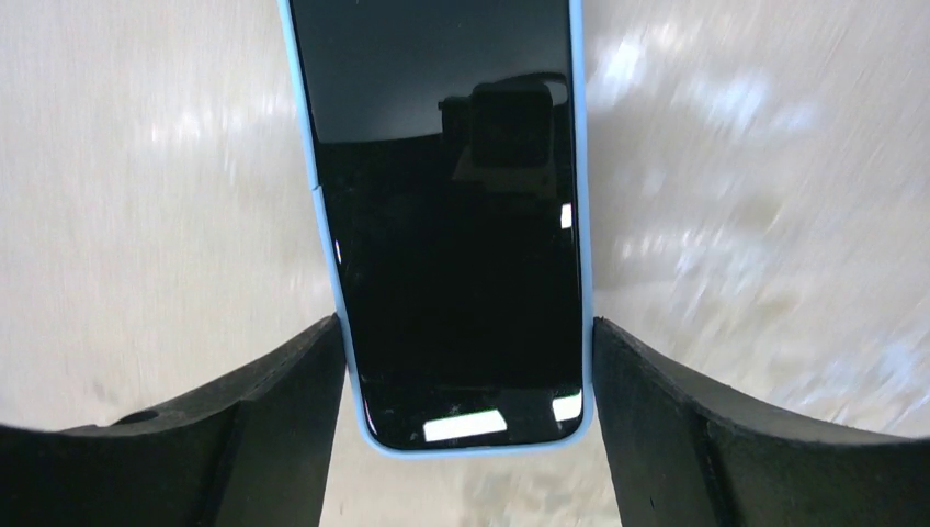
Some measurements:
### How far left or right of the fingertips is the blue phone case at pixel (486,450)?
right by 6 mm

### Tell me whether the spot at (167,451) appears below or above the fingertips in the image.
below

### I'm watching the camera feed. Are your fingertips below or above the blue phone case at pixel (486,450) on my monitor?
above

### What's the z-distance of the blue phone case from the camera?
about 146 mm

